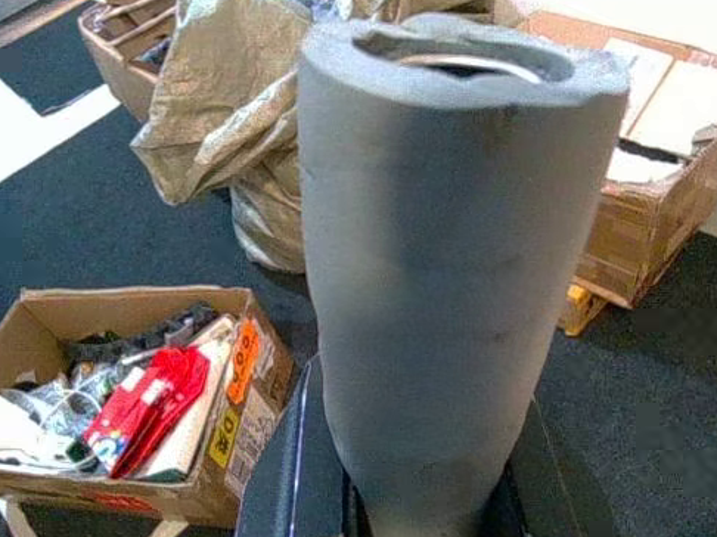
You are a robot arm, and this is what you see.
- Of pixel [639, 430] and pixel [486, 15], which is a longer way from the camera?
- pixel [486, 15]
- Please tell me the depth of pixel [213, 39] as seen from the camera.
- approximately 89.4 cm
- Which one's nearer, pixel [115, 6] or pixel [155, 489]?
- pixel [155, 489]
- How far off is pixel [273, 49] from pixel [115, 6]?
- approximately 53.9 cm
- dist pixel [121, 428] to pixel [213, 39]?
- approximately 59.1 cm
